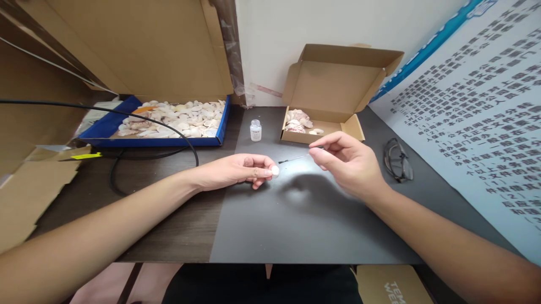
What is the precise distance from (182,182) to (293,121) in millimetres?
276

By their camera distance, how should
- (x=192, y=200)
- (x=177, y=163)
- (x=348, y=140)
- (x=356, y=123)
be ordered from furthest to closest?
(x=356, y=123)
(x=177, y=163)
(x=192, y=200)
(x=348, y=140)

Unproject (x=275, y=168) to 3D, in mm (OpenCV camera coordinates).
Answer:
(14, 38, 205)

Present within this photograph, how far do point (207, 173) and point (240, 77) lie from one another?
0.307 meters

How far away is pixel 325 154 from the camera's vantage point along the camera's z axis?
15.2 cm

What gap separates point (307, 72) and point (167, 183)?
375 mm

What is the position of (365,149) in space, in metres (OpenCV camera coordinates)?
(0.121, -0.002, 0.163)

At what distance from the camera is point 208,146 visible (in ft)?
0.974

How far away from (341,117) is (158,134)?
45.3 centimetres

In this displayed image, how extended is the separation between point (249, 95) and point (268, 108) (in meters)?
0.076

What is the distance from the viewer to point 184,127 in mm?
316

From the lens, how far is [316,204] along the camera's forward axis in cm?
22.7

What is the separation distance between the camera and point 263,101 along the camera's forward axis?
38.6 cm

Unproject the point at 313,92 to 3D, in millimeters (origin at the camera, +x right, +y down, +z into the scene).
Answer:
(112, -185, 318)

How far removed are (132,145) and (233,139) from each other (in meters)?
0.213

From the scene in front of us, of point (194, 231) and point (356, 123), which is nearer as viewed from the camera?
point (194, 231)

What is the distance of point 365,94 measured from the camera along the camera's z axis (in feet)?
0.982

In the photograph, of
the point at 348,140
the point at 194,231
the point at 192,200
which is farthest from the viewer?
the point at 192,200

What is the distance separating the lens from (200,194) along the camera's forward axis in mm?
227

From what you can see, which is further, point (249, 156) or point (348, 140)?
point (249, 156)

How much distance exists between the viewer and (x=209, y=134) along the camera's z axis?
301mm

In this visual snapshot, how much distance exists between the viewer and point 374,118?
0.407 m

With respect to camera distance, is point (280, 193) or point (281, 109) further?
point (281, 109)
